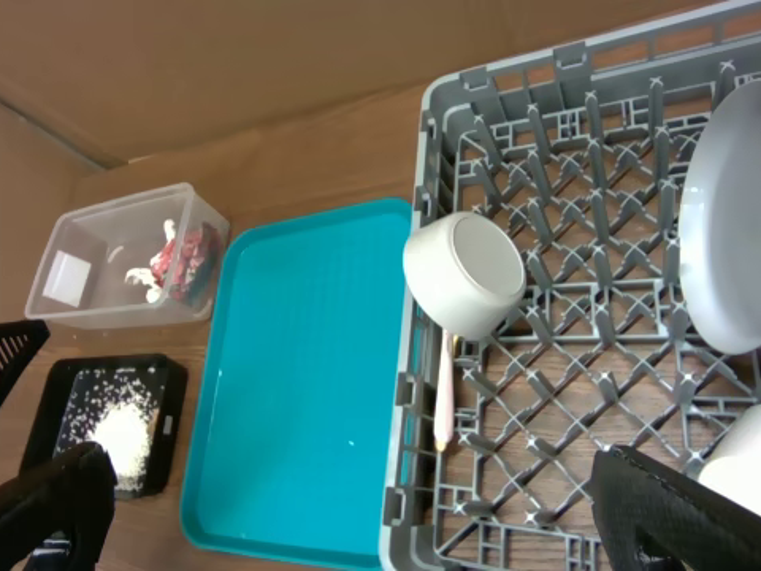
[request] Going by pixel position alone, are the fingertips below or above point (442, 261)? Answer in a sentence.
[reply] The fingertips appear below point (442, 261) in the shot.
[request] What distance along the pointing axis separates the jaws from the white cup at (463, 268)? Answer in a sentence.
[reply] The approach-axis offset between the TCP and the white cup at (463, 268) is 0.324 metres.
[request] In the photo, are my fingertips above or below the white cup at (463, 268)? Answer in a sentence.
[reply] In the photo, the fingertips are below the white cup at (463, 268).
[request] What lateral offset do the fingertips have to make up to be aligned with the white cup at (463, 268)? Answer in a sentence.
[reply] The sideways correction needed to align the end effector with the white cup at (463, 268) is 0.090 metres right.
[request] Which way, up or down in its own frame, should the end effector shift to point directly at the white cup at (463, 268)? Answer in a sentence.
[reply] In the tool frame, the vertical direction toward the white cup at (463, 268) is down.
